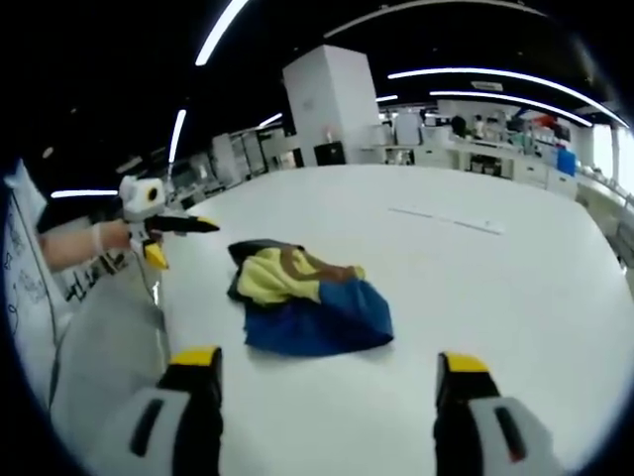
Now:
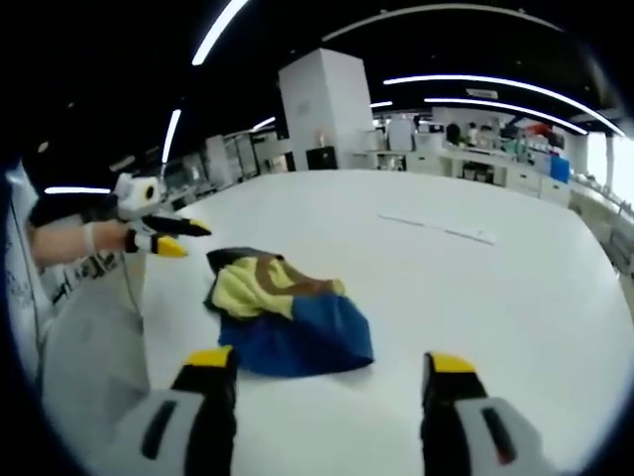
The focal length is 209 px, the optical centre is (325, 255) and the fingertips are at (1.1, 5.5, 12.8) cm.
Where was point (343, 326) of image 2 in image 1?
[366, 307]
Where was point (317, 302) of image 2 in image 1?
[342, 287]
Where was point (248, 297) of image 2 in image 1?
[274, 284]
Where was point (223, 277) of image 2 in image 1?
[248, 267]
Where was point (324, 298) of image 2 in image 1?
[348, 283]
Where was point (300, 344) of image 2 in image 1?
[327, 326]
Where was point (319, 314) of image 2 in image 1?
[344, 297]
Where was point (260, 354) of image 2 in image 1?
[287, 337]
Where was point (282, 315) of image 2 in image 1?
[310, 299]
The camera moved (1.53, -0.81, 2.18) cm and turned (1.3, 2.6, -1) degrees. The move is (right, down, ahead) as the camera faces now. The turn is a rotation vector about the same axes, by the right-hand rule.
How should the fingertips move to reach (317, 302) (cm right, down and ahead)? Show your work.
Same point in image 1: (342, 287)
Lens distortion: small
With the camera's turn undone = (342, 287) rotated by (-1.3, -2.6, 1) degrees = (332, 292)
Disparity in x = 332 - 317 = 15 px
Pixels from centre = 332 - 325 = 7 px
Depth = (focal length * move right - pixels from centre * move ahead) / disparity = (209 * 1.53 - 7 * 2.18) / 15 = (319.77 - 15.26) / 15 = 304.51 / 15 = 20.3 cm
Right of the camera = (x - centre x) * depth / focal length = (317 - 325) * 20.3 / 209 = -0.8 cm
Down from the camera = (y - centre y) * depth / focal length = (302 - 255) * 20.3 / 209 = 4.6 cm
From the fingertips = (right, down, depth) - fingertips = (-0.8, 4.6, 20.3) - (1.1, 5.5, 12.8) = (-1.9, -0.9, 7.5) cm
Between the fingers? no
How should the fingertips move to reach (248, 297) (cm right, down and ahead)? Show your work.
Same point in image 1: (274, 284)
Lens distortion: too large to triangulate
Estimated depth ~ 23.2 cm
Right of the camera ~ -9.2 cm
Down from the camera ~ 4.9 cm
From the fingertips = (right, down, depth) - fingertips = (-9.2, 4.9, 23.2) - (1.1, 5.5, 12.8) = (-10.3, -0.6, 10.4) cm
Between the fingers? no
